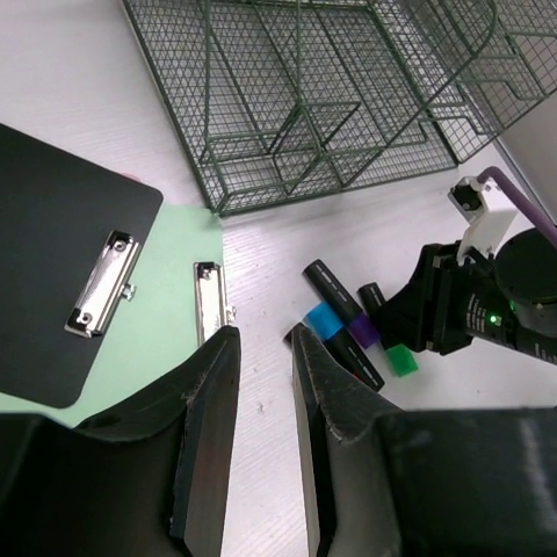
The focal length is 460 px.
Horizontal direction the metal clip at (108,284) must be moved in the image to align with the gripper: right.
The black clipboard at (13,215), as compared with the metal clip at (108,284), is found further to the left in the image.
